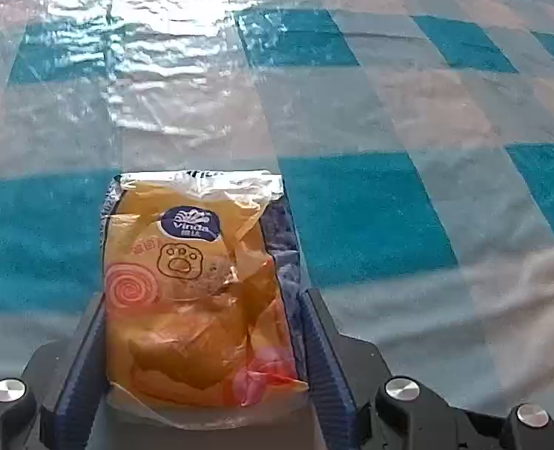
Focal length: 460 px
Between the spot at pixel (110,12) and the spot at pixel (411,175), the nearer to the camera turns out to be the spot at pixel (411,175).
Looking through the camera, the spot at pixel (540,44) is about 11 inches away.
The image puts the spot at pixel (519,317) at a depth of 6 inches.
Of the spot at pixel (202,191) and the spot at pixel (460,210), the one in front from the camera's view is the spot at pixel (202,191).
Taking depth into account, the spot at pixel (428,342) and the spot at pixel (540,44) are 10 inches apart.
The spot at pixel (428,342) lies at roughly 5 inches from the camera.
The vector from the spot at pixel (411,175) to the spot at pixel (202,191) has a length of 3 inches.
